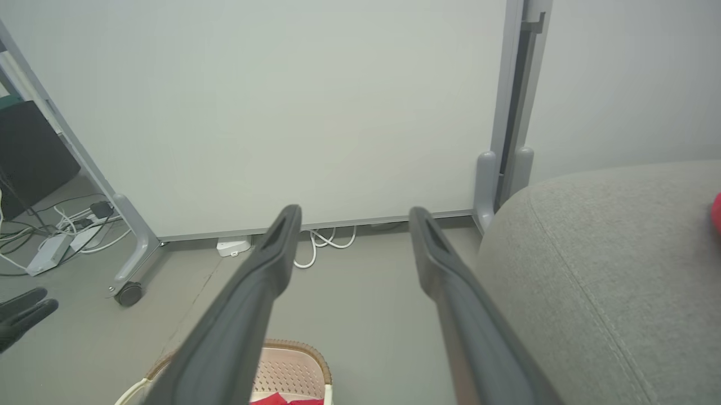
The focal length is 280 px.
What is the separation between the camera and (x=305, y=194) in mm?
702

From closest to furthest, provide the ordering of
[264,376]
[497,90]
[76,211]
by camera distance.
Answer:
[264,376], [497,90], [76,211]

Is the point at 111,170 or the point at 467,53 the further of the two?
the point at 111,170

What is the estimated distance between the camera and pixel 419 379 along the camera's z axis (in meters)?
0.482

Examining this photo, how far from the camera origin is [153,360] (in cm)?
57.9

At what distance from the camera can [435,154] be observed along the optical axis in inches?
24.44

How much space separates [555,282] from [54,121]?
991mm

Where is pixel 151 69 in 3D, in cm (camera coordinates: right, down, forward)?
(-41.2, -26.2, 53.4)

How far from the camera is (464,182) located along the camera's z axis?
663mm

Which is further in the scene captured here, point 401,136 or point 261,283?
point 401,136

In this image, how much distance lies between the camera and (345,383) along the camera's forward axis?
0.497m

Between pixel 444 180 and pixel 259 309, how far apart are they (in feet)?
2.105

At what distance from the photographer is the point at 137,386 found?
1.240 ft

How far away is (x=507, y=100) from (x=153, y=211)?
92.9cm

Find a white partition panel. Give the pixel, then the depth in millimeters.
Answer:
(281, 113), 579 millimeters

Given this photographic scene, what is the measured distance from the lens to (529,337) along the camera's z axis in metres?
0.253

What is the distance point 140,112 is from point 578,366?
81.7 cm

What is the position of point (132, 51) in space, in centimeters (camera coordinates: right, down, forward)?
(-43.9, -29.1, 51.5)
